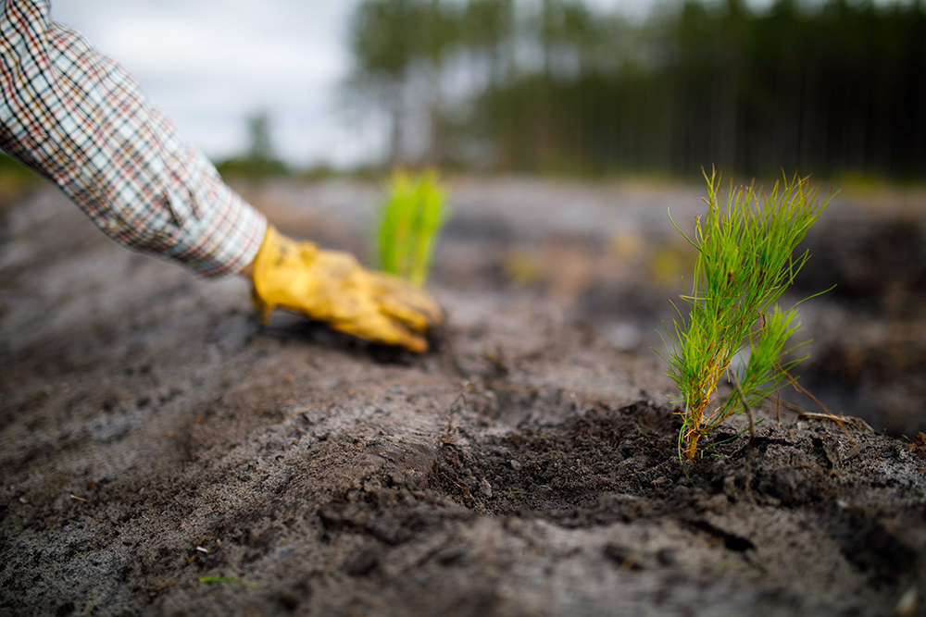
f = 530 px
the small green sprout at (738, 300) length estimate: 7.8 inches
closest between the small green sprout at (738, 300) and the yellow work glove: the small green sprout
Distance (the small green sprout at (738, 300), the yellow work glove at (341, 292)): 14.3 inches
